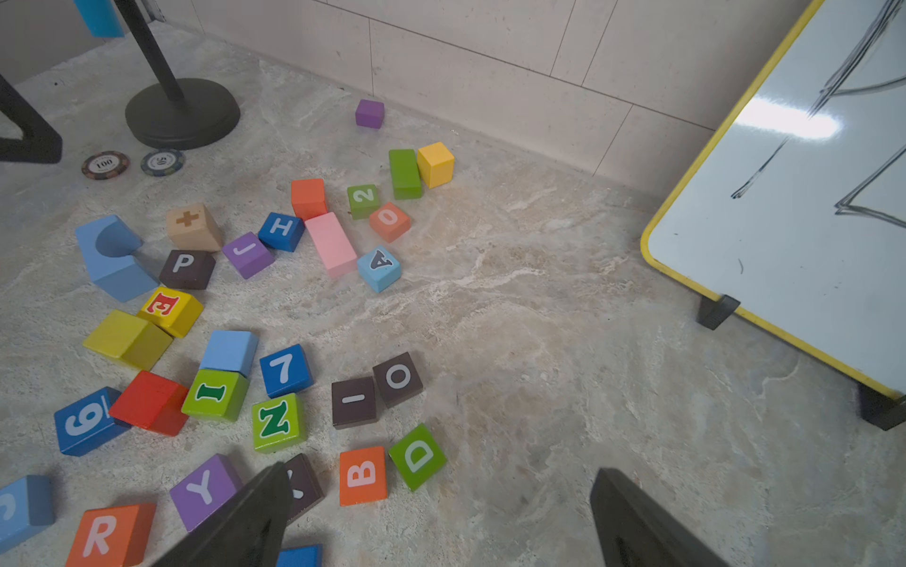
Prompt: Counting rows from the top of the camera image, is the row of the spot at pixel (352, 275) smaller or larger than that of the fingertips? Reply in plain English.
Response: The row number is smaller for the spot at pixel (352, 275).

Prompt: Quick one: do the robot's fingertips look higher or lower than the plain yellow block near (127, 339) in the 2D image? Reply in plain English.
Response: The robot's fingertips are lower in the 2D image.

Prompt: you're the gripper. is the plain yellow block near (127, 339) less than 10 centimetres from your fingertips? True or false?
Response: False.

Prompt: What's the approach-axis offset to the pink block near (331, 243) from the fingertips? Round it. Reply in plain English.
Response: Estimated 23 centimetres.

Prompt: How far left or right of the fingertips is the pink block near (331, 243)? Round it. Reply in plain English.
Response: Best guess: 10 centimetres to the left.

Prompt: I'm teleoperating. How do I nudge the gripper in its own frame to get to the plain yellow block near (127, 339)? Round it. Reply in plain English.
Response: You'd move 22 centimetres to the left, 4 centimetres down and 13 centimetres forward.

